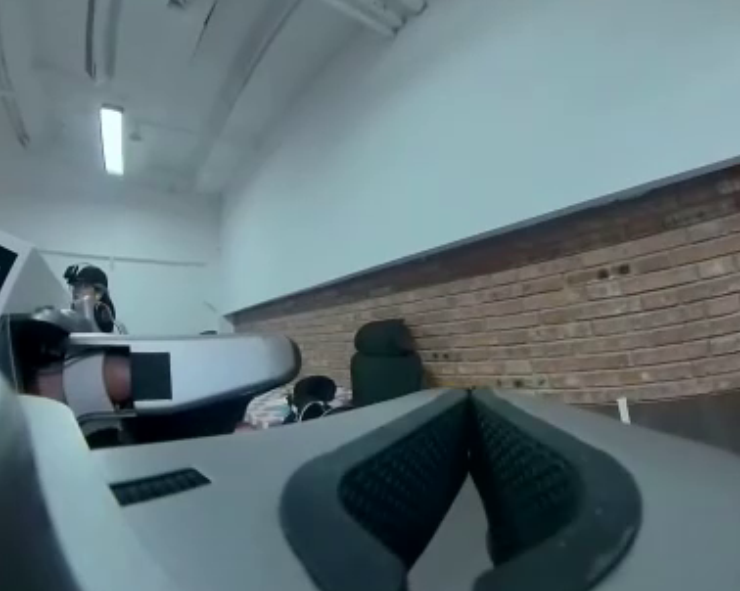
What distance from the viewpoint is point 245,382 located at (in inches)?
5.22

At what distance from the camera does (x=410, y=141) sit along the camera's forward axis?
1.193m

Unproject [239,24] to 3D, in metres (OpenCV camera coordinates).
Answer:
(-1.110, -1.842, 1.653)

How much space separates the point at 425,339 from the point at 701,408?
1.062m

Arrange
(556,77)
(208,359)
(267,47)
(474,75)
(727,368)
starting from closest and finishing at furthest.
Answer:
(208,359), (727,368), (556,77), (474,75), (267,47)

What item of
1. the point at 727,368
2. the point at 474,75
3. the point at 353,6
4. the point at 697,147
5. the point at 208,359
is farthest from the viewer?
the point at 353,6

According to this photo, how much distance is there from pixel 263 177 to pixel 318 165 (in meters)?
1.170

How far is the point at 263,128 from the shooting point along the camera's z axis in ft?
9.077

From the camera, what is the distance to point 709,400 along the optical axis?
448 mm

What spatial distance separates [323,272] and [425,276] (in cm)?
69.4

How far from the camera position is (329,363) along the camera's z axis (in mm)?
2026

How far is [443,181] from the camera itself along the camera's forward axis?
105.1 cm

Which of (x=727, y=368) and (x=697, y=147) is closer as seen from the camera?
(x=697, y=147)

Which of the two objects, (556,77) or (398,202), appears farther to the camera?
(398,202)

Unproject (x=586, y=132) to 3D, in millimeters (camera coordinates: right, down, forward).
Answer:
(599, -467, 603)

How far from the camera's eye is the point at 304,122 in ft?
6.894

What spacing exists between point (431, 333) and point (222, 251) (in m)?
3.709

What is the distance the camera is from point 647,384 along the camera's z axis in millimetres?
618

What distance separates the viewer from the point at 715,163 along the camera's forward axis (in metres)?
0.340

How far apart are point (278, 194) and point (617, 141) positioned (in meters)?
2.374

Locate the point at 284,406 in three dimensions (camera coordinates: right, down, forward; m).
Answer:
(-0.454, 0.571, 1.592)

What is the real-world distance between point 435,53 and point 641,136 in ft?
3.315
